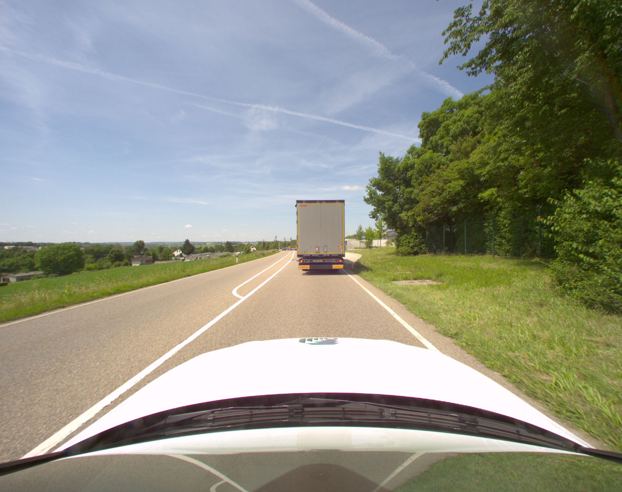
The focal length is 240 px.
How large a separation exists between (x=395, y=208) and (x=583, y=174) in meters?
15.5

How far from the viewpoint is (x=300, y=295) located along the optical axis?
743cm

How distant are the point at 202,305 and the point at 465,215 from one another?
16691 millimetres

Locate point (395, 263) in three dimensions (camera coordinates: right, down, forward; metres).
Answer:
(6.00, 1.22, 16.96)

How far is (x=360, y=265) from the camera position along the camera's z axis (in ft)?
54.4

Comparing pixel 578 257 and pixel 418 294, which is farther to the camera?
pixel 418 294

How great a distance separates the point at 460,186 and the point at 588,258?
1061 cm

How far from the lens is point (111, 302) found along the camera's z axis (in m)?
7.41

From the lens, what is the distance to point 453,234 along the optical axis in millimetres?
21291

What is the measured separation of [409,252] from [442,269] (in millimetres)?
9823

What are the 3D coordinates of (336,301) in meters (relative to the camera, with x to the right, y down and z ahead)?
(0.72, 1.51, 6.62)

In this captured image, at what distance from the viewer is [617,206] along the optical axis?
463 centimetres

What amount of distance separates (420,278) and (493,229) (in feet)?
24.4

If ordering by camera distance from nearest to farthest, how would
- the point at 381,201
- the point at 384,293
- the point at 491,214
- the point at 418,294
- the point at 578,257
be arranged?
the point at 578,257 → the point at 418,294 → the point at 384,293 → the point at 491,214 → the point at 381,201

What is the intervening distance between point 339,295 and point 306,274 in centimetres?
564

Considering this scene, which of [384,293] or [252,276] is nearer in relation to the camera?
[384,293]

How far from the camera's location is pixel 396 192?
2274cm

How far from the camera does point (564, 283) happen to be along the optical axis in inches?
214

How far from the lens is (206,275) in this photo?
14305mm

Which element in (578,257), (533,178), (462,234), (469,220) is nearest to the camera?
(578,257)

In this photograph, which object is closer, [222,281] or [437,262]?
[222,281]

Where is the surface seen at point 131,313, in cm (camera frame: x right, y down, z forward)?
(-445, 164, 604)

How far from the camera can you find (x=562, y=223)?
18.7 feet
